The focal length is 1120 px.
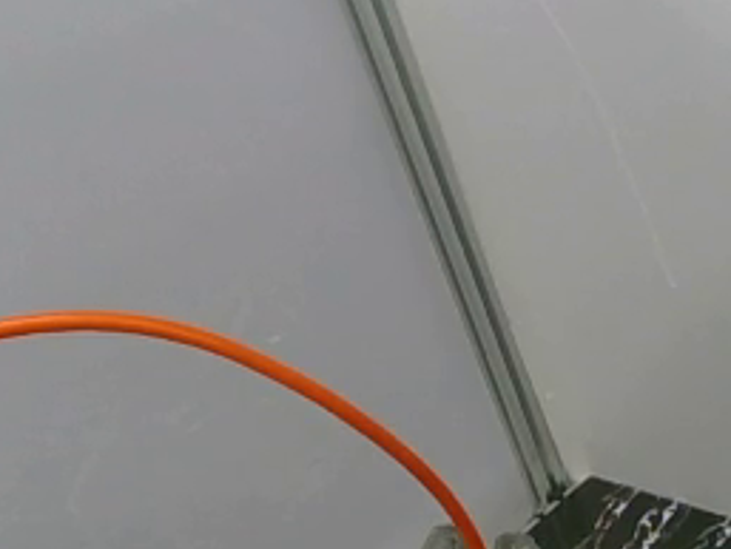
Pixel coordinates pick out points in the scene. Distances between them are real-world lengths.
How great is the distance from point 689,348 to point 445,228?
0.818 feet

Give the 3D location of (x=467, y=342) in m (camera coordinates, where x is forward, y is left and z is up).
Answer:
(1.038, -0.096, -0.064)

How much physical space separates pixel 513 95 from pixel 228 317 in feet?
0.922

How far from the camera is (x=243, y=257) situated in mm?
904

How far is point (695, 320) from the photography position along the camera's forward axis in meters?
0.833

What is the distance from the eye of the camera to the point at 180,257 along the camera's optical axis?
2.871 feet

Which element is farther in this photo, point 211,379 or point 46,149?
point 211,379

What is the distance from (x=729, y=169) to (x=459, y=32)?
0.823 ft

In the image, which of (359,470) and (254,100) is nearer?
(254,100)

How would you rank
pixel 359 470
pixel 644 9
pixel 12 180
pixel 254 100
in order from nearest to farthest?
pixel 644 9, pixel 12 180, pixel 254 100, pixel 359 470

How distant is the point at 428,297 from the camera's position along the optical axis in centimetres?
100.8

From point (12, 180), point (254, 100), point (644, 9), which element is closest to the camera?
point (644, 9)

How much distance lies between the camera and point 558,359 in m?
1.001

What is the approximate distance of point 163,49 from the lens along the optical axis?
85.6 cm

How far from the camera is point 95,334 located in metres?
0.843

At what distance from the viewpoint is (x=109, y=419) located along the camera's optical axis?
85.4 centimetres

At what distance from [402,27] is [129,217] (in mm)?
269

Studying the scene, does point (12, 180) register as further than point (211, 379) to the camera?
No

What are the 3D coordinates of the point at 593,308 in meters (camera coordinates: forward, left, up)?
(0.924, -0.191, -0.029)

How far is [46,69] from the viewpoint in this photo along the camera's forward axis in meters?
0.810

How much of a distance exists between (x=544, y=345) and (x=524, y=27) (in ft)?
1.016

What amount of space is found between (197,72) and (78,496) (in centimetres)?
32.7

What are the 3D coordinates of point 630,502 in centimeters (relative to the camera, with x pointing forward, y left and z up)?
(99.6, -24.4, -21.0)
